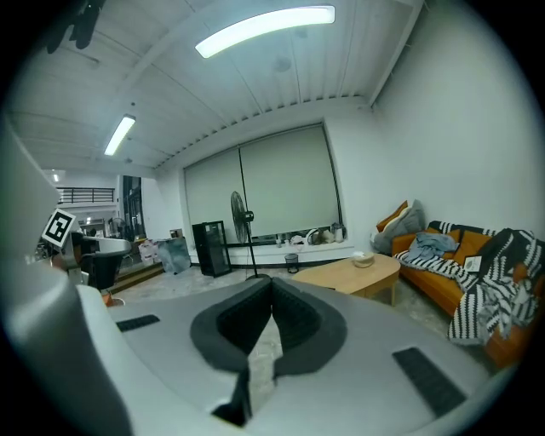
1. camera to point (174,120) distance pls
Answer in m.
1.517 m
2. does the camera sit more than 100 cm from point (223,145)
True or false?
true
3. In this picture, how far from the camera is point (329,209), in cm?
210.7 cm
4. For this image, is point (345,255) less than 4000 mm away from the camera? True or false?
true
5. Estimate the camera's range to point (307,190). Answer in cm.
215.1 cm
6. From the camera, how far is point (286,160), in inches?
85.7 in
